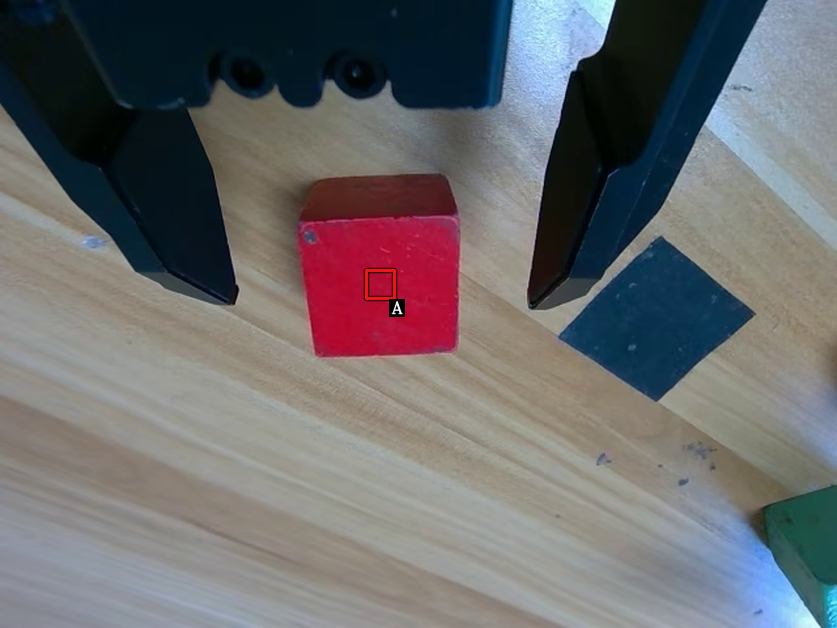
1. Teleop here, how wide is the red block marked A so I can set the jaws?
around 38 mm
